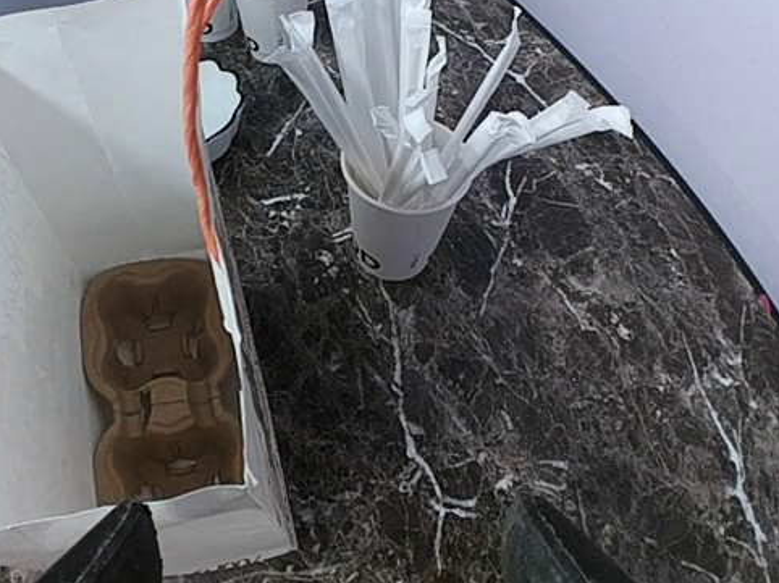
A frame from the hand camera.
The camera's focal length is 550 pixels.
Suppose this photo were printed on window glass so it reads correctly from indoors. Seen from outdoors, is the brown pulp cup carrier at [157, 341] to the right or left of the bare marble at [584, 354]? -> Right
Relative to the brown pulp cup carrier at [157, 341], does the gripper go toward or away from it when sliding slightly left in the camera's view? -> Toward
